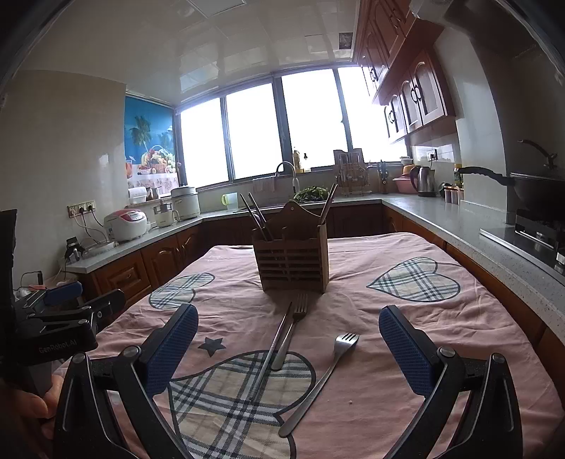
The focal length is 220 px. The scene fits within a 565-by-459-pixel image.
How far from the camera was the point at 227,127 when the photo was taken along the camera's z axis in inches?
86.91

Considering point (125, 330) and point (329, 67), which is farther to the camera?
point (329, 67)

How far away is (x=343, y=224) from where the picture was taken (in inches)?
59.74

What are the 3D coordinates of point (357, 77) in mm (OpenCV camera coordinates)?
(770, -1803, 1784)

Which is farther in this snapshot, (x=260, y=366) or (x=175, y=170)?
(x=175, y=170)

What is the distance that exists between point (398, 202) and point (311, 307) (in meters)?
1.05

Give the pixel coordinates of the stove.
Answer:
(534, 228)

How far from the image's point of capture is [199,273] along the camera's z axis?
0.62m

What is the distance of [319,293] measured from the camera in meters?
0.43

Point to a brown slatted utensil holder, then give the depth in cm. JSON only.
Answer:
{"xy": [291, 263], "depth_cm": 44.2}

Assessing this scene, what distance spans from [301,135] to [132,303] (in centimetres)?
212.9

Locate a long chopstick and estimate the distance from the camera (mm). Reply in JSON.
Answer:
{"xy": [269, 354], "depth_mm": 278}

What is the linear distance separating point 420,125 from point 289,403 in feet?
4.78

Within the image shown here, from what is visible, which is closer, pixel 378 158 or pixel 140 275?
pixel 140 275

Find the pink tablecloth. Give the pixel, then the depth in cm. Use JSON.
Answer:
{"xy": [371, 318], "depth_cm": 32.3}

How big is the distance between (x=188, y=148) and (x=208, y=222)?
4.421 ft

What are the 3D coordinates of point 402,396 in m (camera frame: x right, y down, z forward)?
(0.125, 0.167, 0.167)

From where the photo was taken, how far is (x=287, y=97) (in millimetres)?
2009

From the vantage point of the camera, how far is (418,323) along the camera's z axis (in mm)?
280

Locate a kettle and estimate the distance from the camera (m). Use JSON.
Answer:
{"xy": [426, 182], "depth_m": 1.302}

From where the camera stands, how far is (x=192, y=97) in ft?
6.92

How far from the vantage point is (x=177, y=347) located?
0.276ft
